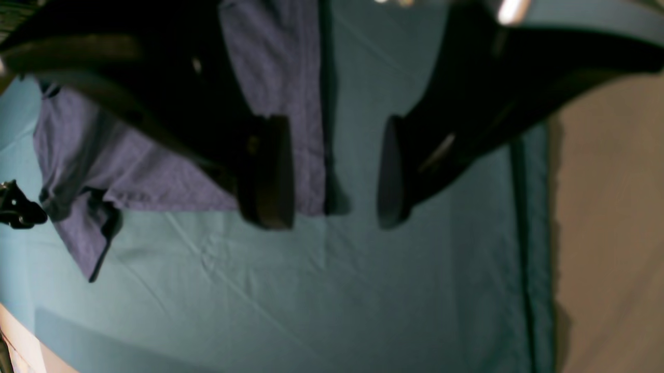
Query: Find the distance between the teal table cloth at (290, 290) and the camera. (Unit: m)
Result: around 0.281 m
Query: what depth is the spot at pixel (256, 199) at
(Unit: m)
Result: around 0.083 m
Query: Checking: how far is the spot at pixel (492, 357) from my camera right now (m)?
Result: around 0.201 m
Query: How far is the spot at pixel (363, 339) from where the picture was taken (m)?
Result: around 0.246 m
Query: Looking at this photo, would you say the spot at pixel (642, 184) is nearer to the camera than the spot at pixel (245, 301)?
Result: yes
Query: Tell me the distance from the viewpoint to the spot at pixel (246, 355). (Unit: m)
Result: around 0.307 m
